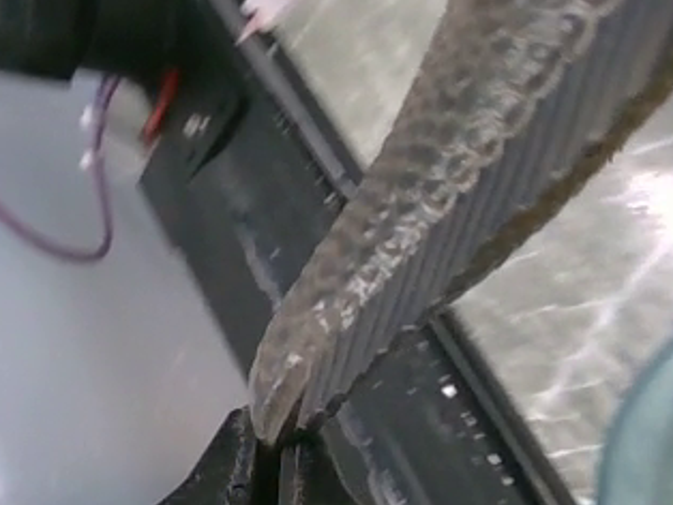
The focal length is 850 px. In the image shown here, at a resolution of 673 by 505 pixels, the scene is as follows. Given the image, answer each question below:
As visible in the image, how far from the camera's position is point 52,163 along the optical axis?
67.6 cm

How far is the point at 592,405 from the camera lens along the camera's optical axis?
34.4 cm

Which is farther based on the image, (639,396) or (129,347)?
(129,347)

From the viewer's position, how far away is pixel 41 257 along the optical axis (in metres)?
0.69

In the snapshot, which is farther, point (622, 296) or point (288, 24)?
point (288, 24)

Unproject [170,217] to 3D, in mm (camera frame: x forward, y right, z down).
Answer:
(554, -110, -23)

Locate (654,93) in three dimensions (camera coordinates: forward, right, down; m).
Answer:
(0.089, 0.033, -0.016)

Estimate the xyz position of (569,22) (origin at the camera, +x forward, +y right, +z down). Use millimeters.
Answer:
(87, 23, -23)

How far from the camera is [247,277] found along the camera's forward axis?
0.49 metres

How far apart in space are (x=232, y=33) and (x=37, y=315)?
31.3cm

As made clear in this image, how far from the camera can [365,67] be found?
44.1 centimetres

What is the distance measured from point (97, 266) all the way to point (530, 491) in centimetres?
38.0

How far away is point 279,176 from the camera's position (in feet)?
1.58

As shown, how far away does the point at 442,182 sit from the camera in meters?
0.10

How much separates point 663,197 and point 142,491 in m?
0.40

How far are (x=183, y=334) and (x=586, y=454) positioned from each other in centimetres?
28.2

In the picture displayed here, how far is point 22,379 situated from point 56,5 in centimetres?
36.2

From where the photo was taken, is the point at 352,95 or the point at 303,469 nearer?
the point at 303,469

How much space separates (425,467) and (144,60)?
0.31 meters

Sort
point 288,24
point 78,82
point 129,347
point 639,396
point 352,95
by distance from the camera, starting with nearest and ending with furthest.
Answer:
point 639,396 < point 352,95 < point 288,24 < point 129,347 < point 78,82

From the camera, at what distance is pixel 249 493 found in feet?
0.32

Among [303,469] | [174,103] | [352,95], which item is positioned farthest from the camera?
[174,103]

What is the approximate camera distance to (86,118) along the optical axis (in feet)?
2.08
